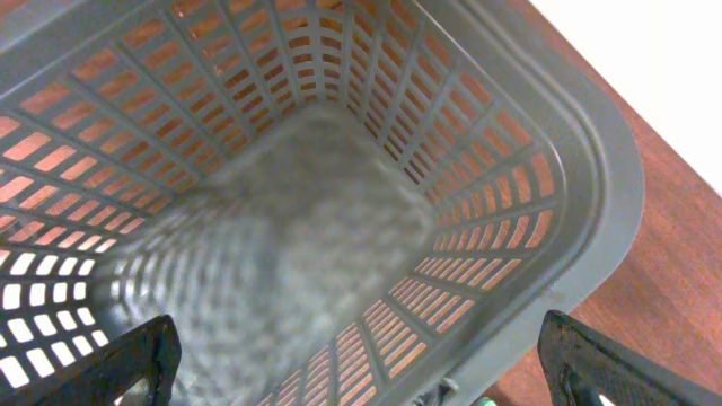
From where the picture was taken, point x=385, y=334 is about 28 centimetres away.
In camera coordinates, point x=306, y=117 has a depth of 45 centimetres.
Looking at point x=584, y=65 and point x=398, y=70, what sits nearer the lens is point x=398, y=70.
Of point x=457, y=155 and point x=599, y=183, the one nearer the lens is point x=599, y=183.
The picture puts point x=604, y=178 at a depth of 18 centimetres.
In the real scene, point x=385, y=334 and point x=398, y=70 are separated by 21 centimetres, point to point.
